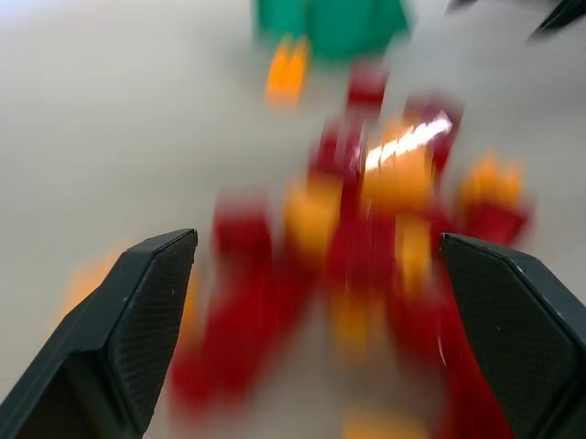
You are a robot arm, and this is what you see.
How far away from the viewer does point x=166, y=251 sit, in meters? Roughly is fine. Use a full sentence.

Point x=166, y=251 lies at roughly 0.08 meters from the camera.

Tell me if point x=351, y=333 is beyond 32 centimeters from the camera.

Nope

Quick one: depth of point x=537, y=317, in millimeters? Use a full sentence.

The camera is separated from point x=537, y=317 by 64 millimeters.

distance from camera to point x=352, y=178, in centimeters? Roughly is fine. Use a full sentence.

Relative to the camera, point x=352, y=178 sits at a depth of 19 centimeters.

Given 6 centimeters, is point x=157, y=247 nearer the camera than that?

Nope

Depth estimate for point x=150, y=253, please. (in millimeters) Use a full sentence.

Seen from the camera, point x=150, y=253 lies at a depth of 75 millimeters.

